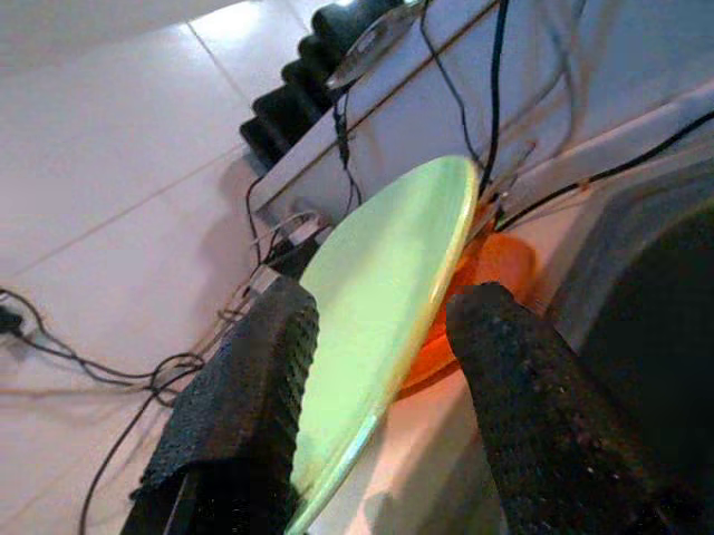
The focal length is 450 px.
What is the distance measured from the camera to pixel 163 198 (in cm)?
78.4

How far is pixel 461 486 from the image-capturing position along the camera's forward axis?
0.22m

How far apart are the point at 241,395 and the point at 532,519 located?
0.05 metres

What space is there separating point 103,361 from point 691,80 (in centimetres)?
78.0

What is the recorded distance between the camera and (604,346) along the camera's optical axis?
26.3 centimetres

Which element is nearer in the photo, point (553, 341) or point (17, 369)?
point (553, 341)

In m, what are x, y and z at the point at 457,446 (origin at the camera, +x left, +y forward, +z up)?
(-0.058, 0.248, -0.103)

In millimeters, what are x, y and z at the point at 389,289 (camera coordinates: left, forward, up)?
(-16, 211, -13)

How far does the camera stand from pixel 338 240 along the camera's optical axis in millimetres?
299

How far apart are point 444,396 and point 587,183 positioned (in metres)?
0.26

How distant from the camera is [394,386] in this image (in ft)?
0.34

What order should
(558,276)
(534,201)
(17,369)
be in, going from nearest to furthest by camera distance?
(558,276) < (534,201) < (17,369)

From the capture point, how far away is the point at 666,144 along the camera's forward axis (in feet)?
1.19

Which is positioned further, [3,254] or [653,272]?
[3,254]

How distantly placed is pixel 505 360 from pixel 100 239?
2.536ft

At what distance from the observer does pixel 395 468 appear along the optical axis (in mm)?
268

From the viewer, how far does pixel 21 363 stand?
623 millimetres

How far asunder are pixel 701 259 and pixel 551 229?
130 millimetres

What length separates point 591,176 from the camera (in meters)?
0.42

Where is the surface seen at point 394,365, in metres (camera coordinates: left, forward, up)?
(-0.009, 0.106, -0.024)

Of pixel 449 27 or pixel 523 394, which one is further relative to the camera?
pixel 449 27

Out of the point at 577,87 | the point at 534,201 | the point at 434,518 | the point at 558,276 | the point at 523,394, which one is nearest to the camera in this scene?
the point at 523,394

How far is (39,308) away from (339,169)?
0.48 metres
